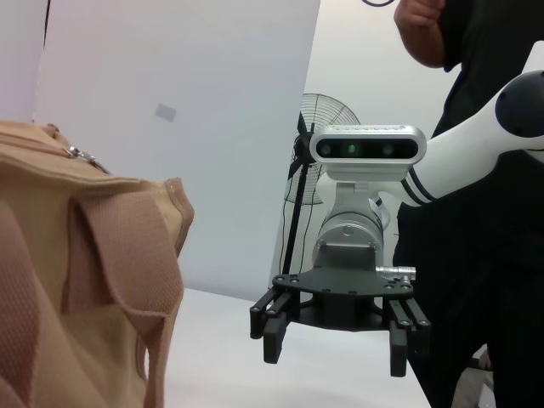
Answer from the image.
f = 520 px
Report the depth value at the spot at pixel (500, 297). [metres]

0.826

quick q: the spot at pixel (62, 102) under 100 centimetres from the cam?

Yes.

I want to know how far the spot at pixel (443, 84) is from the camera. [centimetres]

211.7

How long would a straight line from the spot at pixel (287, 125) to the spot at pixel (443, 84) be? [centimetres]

155.1

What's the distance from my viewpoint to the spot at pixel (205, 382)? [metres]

0.516

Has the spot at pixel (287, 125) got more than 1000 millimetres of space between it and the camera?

No.

